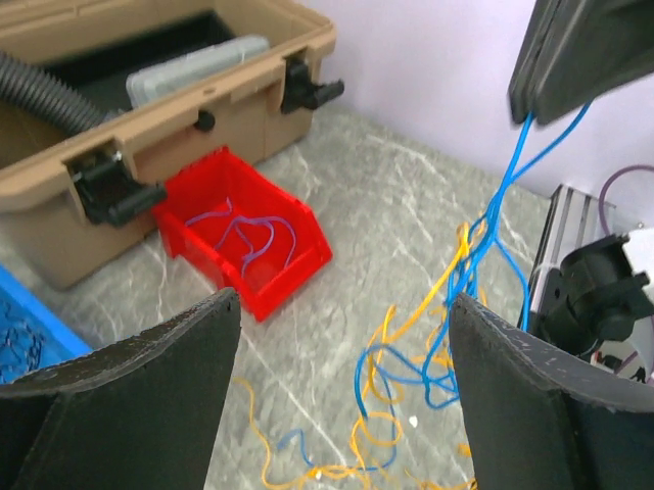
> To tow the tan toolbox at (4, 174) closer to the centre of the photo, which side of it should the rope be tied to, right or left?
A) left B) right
B
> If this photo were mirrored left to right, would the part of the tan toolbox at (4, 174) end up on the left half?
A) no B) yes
A
